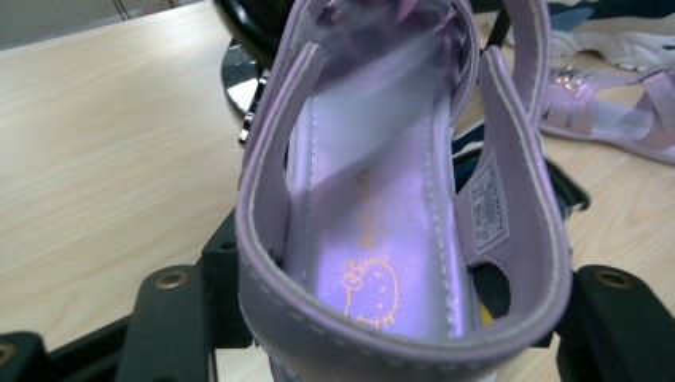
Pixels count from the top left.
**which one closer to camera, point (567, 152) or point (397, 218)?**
point (397, 218)

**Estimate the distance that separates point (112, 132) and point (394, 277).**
around 0.323 metres

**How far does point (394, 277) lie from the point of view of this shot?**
around 0.079 metres

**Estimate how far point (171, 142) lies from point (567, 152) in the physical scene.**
around 0.353 metres

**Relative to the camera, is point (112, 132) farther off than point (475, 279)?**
yep

